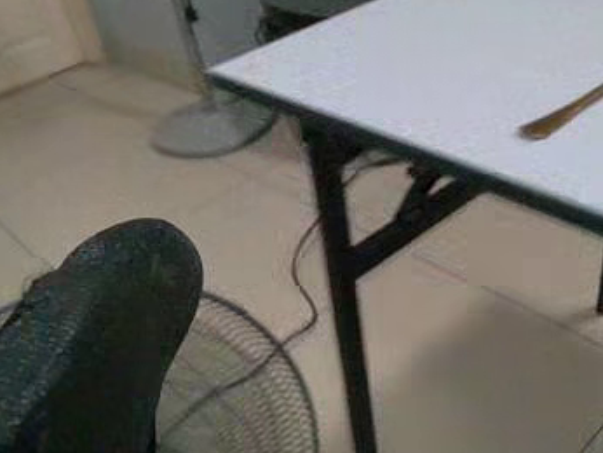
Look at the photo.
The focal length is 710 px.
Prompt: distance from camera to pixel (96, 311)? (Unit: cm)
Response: ~7.4 cm

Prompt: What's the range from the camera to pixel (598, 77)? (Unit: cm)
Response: ~45.7 cm

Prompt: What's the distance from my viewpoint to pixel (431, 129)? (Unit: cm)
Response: ~44.1 cm

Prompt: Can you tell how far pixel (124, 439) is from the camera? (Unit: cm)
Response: ~7.8 cm

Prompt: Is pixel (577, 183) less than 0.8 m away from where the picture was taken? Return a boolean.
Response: true

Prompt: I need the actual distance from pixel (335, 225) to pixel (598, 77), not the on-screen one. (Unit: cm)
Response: ~27.3 cm

